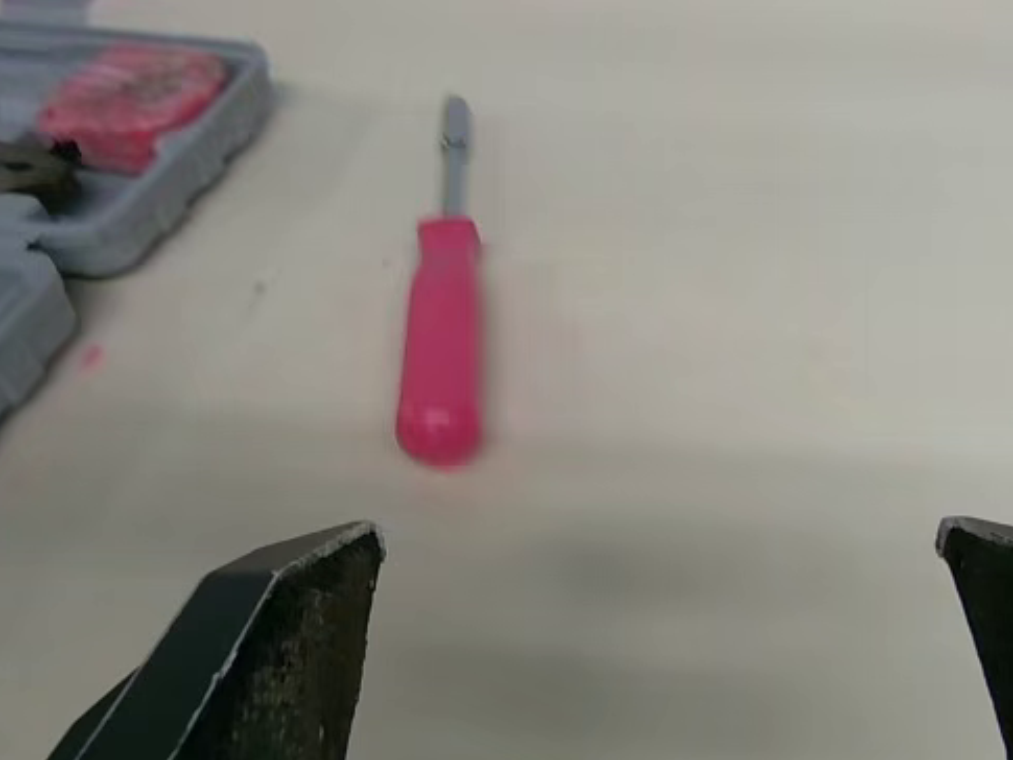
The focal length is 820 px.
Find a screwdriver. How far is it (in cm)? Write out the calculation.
Location: (441, 333)
Endpoints: (412, 281), (481, 281)
Span in pixels = 481 − 412 = 69 px
Physical span ≈ 2.0 cm
Distance from the camera = focal length × physical span / span in pixels = 820 × 2.0 / 69 = 23.8 cm
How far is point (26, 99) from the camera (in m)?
0.305
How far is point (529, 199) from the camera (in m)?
0.278
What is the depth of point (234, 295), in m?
0.249
